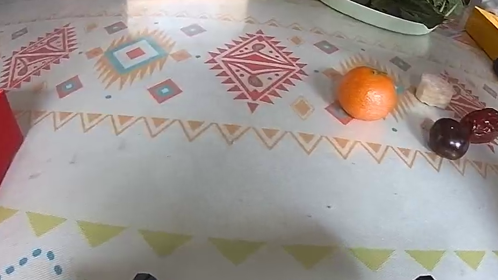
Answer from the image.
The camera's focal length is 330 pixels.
Prompt: Judging by the image, how wide do you think the orange at x=365, y=91 is? Tell me briefly.
Response: Maybe 3.5 cm.

